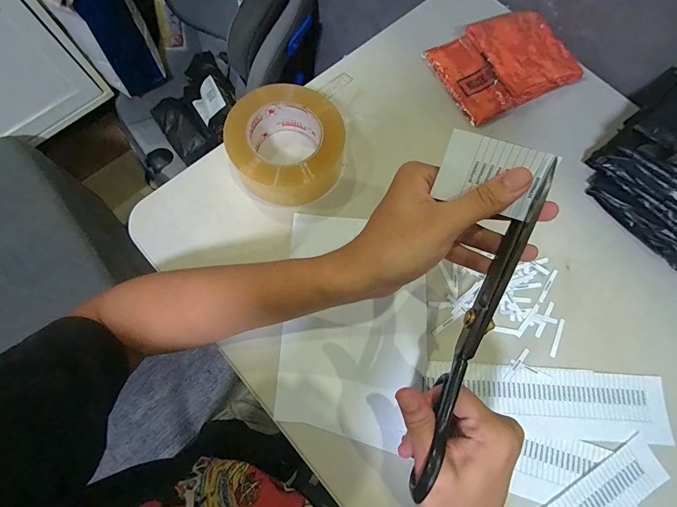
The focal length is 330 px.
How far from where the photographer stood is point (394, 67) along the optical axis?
436 millimetres

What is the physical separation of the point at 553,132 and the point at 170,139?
40.50 inches

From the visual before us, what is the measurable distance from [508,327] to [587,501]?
0.553ft

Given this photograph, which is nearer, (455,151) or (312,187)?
(455,151)

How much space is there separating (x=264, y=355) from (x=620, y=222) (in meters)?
0.437

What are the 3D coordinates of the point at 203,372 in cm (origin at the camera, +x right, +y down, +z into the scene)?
(-41.5, 36.8, 101.5)

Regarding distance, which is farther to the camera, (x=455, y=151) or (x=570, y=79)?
(x=570, y=79)

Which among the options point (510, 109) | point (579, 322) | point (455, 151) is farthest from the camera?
point (510, 109)

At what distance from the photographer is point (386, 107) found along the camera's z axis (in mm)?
427

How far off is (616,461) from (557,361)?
10.2cm

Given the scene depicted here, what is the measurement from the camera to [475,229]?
0.246m

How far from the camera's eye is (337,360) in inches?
13.19

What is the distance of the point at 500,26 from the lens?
17.21 inches

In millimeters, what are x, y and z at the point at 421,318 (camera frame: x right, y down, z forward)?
(89, 70, 354)

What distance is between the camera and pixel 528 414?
330mm

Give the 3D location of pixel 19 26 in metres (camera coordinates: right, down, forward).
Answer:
(-0.709, -0.506, 0.732)

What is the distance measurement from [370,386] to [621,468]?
256mm

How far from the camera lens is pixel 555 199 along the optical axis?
402mm

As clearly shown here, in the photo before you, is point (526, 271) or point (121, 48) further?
point (121, 48)

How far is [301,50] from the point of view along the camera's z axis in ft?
2.828

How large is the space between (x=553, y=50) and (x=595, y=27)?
0.057 meters

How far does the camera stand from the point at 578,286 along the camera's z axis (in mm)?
374

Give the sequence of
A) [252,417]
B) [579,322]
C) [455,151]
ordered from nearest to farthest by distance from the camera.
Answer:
[455,151] → [579,322] → [252,417]
